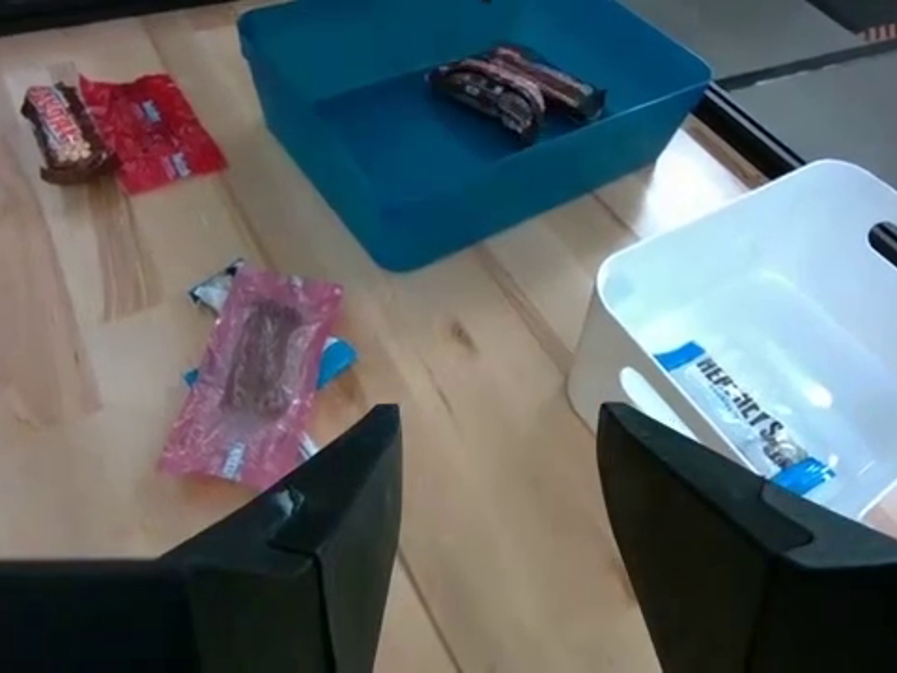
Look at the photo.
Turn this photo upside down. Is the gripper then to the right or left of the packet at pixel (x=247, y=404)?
left
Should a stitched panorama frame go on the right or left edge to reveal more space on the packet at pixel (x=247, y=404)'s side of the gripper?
left
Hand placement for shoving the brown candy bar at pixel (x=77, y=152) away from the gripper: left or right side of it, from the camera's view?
right
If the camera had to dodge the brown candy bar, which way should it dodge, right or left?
right
